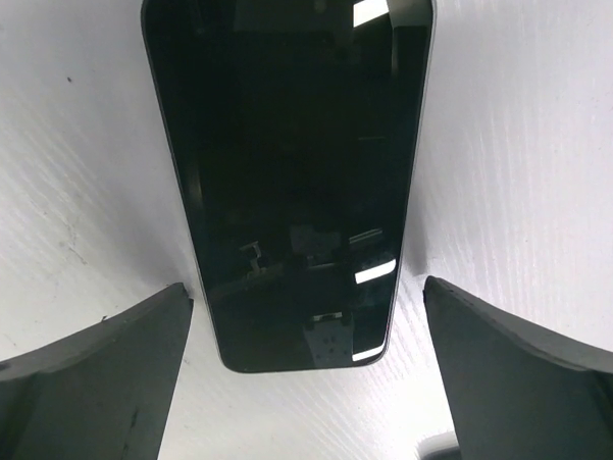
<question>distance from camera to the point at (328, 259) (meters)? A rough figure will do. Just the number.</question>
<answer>0.14</answer>
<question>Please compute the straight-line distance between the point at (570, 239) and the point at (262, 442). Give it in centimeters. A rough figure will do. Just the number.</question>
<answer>18</answer>
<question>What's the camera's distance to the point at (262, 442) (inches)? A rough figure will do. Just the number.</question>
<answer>8</answer>
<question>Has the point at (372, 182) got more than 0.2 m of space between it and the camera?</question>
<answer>no</answer>
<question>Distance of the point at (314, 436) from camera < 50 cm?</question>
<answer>yes</answer>
